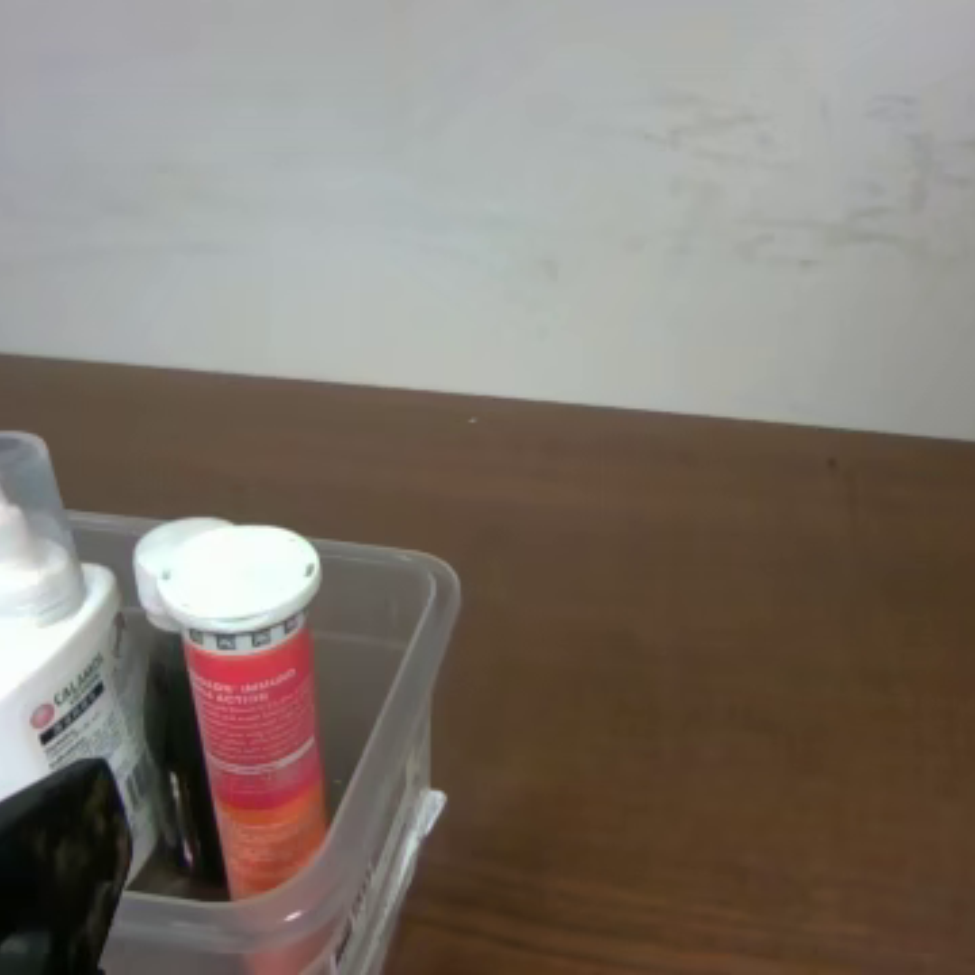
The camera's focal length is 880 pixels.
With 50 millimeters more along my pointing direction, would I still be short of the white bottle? yes
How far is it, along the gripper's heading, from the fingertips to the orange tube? 85 millimeters
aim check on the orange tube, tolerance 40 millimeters no
